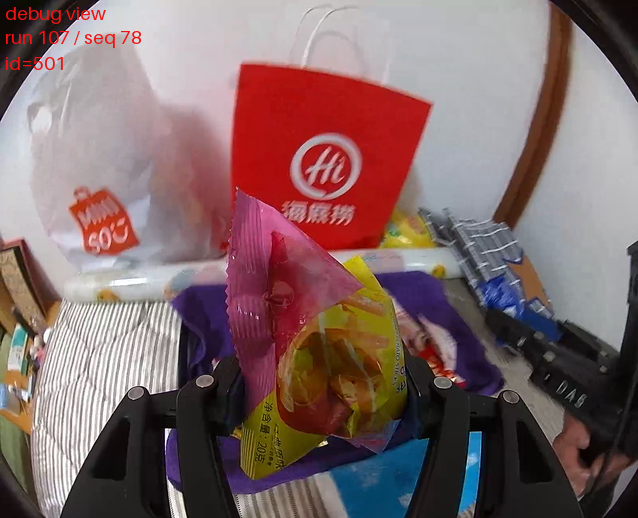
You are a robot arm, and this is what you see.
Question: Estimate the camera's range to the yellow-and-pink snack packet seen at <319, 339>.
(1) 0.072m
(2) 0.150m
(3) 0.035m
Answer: 1

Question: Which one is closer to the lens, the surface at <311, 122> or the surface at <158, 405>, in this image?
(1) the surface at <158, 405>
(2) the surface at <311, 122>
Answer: 1

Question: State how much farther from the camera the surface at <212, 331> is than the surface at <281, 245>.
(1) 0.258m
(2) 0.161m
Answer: 2

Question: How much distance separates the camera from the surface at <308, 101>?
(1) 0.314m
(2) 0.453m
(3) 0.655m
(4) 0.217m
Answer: 4

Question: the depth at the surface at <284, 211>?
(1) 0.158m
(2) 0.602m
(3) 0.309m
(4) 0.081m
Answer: 3

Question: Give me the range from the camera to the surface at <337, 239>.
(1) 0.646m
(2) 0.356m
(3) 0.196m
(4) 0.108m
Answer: 2

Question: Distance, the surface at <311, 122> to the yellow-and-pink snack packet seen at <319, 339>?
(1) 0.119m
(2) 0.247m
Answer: 2

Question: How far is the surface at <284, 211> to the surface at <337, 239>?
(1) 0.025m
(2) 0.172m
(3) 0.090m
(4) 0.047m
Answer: 3

